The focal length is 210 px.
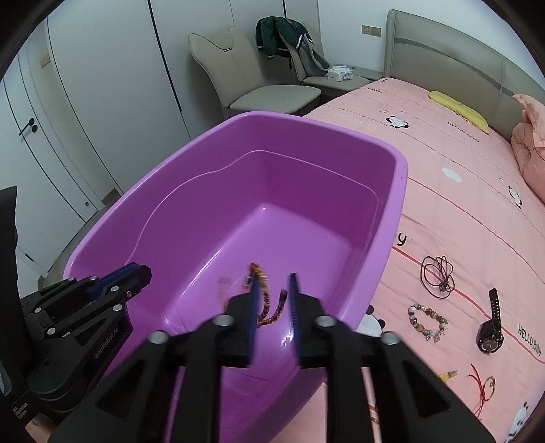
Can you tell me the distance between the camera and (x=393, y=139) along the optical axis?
53.3 centimetres

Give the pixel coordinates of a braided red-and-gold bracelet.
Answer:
(264, 300)

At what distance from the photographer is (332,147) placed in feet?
0.817

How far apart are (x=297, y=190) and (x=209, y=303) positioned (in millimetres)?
229

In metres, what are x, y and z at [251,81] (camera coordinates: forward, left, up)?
(0.955, 0.128, 0.851)

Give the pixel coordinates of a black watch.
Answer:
(492, 326)

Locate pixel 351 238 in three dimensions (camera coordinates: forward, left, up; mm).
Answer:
(329, -127, -9)

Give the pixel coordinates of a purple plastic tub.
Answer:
(391,218)

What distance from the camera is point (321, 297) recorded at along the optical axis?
292 millimetres

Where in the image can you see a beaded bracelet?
(427,318)

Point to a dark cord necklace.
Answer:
(437, 278)

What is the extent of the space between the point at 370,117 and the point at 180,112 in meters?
0.956

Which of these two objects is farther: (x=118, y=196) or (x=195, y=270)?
(x=118, y=196)

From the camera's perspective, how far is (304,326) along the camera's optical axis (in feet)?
0.263

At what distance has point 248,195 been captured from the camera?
368 millimetres

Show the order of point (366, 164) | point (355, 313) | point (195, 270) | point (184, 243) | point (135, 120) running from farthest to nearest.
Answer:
point (135, 120)
point (195, 270)
point (184, 243)
point (366, 164)
point (355, 313)

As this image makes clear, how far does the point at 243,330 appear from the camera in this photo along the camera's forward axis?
0.078 metres

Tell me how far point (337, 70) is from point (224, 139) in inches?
46.22

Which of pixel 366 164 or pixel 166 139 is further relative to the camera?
pixel 166 139

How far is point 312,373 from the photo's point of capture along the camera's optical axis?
9.0 centimetres

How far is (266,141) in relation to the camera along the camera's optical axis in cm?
30.5

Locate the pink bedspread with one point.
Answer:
(460, 190)

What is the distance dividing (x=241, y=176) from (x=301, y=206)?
0.377 feet
